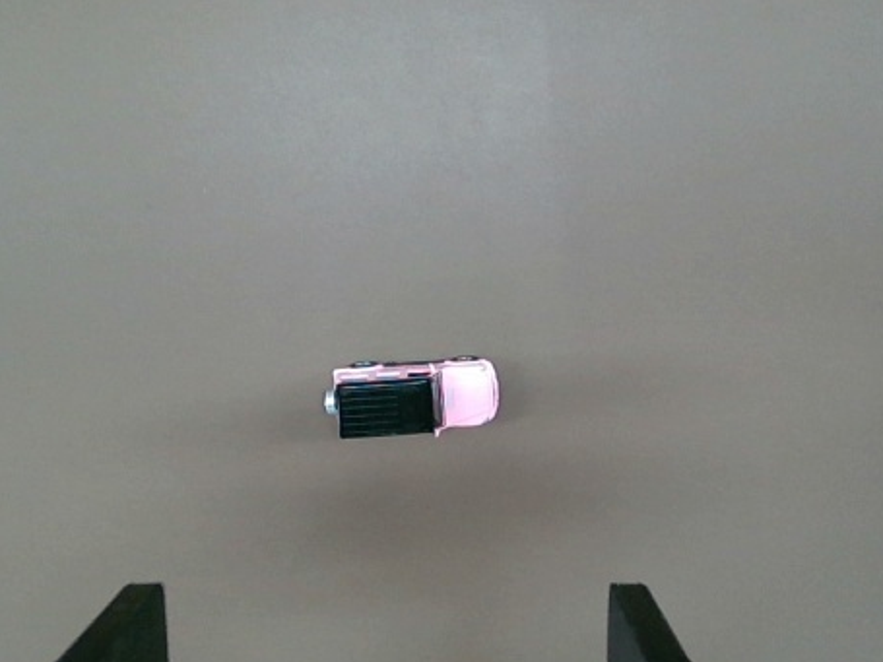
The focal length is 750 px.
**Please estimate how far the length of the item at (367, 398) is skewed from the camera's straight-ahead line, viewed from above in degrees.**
89 degrees.

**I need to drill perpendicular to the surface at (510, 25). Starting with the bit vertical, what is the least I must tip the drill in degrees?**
0 degrees.

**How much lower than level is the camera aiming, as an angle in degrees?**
81 degrees.

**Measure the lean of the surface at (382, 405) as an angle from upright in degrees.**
89 degrees.

